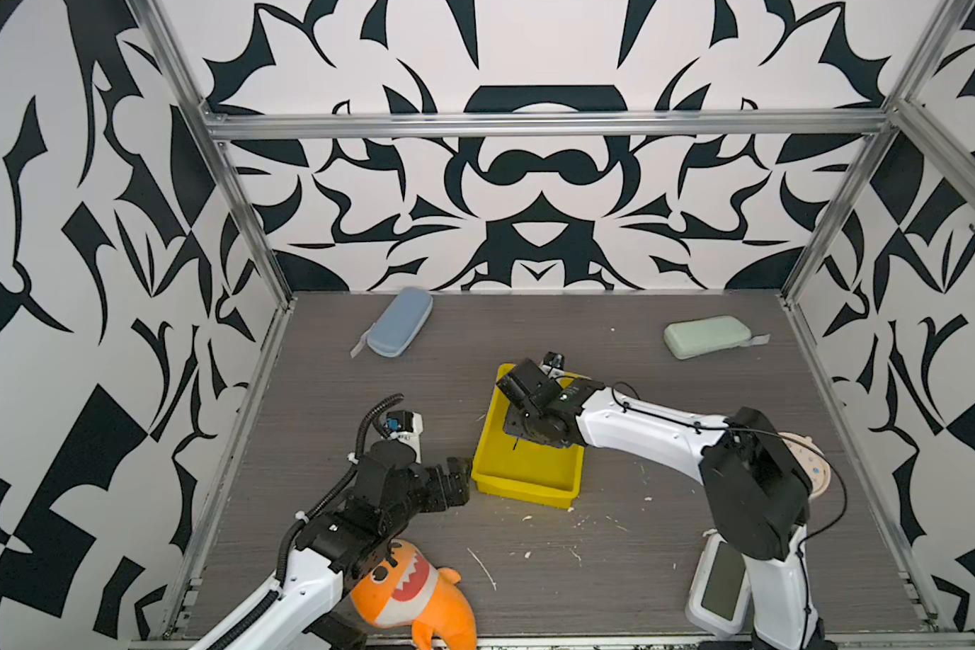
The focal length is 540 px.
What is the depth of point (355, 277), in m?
1.247
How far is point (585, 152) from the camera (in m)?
1.022
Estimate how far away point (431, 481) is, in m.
0.739
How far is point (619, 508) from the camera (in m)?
0.913
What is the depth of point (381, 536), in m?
0.624
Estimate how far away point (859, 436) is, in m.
1.053
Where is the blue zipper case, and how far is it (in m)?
(394, 330), 1.139 m
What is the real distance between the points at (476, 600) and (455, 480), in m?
0.212
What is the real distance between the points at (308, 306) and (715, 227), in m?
0.923
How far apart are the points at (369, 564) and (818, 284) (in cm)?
109.1
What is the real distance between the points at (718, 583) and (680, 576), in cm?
6.9
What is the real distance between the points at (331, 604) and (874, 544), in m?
0.843
